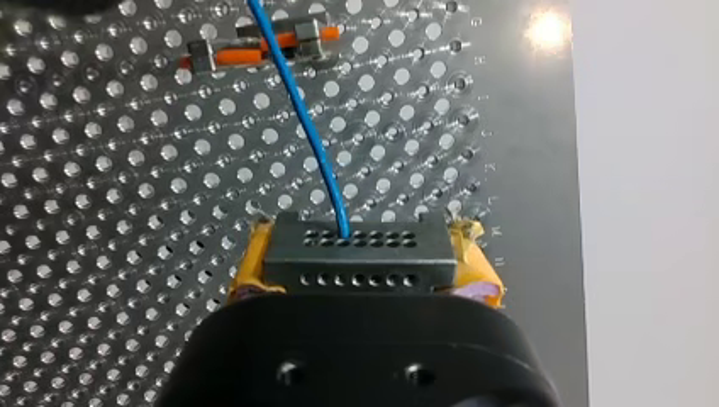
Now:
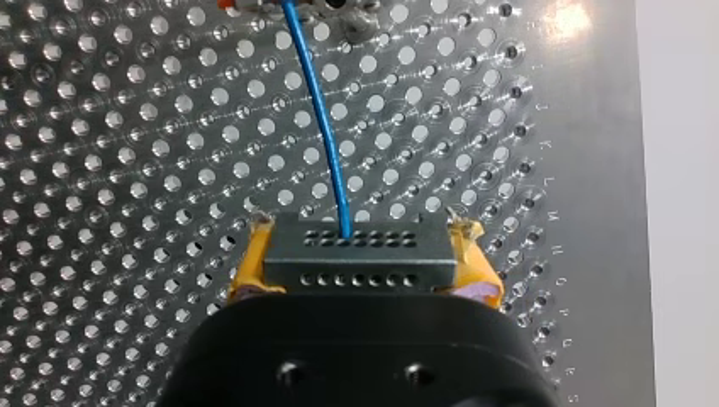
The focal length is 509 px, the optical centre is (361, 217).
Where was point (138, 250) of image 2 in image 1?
[112, 251]
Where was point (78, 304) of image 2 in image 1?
[54, 301]
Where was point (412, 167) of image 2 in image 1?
[370, 182]
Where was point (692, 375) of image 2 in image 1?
[621, 379]
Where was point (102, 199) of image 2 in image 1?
[79, 203]
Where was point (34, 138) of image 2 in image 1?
[16, 144]
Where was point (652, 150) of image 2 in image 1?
[585, 174]
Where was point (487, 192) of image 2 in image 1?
[438, 208]
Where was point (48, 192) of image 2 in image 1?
[28, 195]
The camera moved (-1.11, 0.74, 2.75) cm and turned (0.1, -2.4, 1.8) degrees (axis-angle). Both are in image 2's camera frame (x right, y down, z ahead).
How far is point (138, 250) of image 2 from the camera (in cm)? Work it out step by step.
Match in image 1: (112, 251)
Lens distortion: small
Corrected for the turn = (112, 251) rotated by (-0.1, 2.4, -1.8) degrees = (139, 259)
Shift in y = 259 − 250 = 9 px, too small to triangulate
Depth by eye ≈ 30.3 cm
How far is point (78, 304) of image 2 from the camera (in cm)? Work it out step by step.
Match in image 1: (54, 301)
Lens distortion: small
Corrected for the turn = (54, 301) rotated by (-0.1, 2.4, -1.8) degrees = (85, 309)
Shift in x = 85 − 78 = 7 px, too small to triangulate
Depth by eye ≈ 31.6 cm
